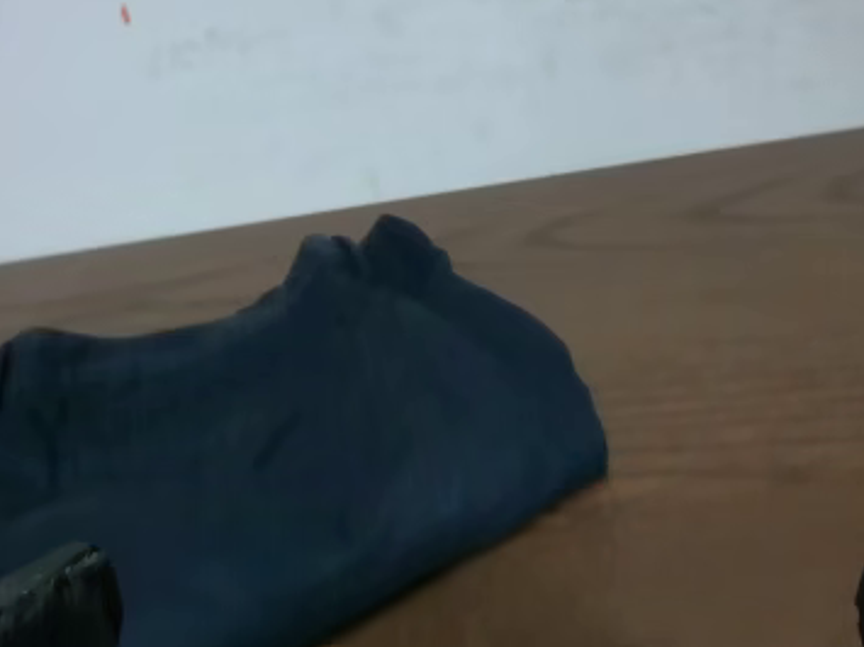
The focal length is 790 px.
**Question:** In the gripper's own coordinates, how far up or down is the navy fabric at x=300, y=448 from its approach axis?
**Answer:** Go 12.0 centimetres down.

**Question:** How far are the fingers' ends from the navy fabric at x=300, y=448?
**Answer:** Distance from the fingertips to the navy fabric: 23.7 centimetres.

